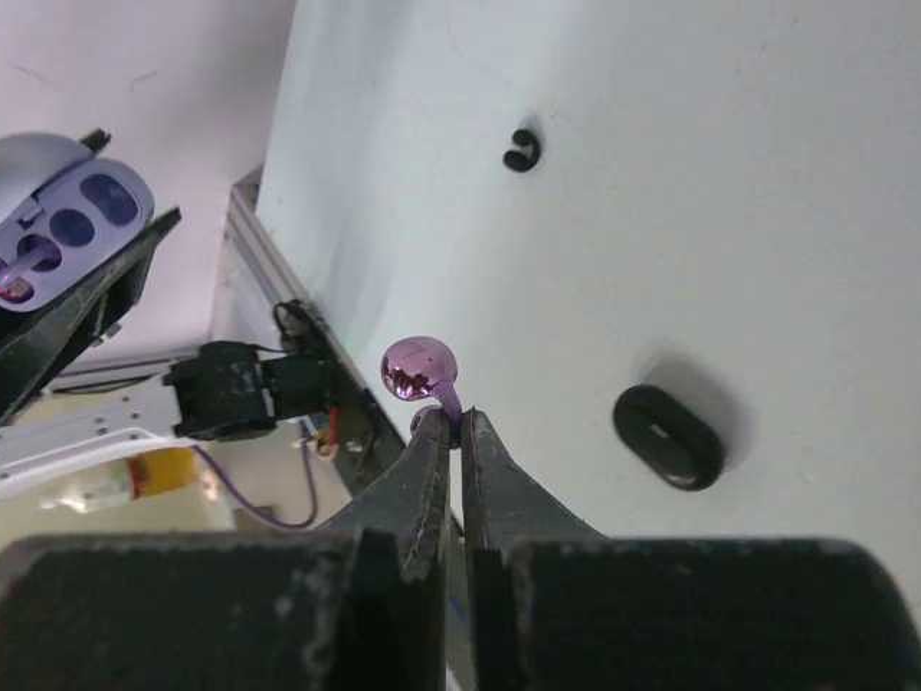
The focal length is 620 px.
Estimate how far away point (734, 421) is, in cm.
31.5
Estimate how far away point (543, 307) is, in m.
0.41
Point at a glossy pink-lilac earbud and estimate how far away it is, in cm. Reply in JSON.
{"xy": [419, 360], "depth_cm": 14.7}
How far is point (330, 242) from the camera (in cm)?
61.5
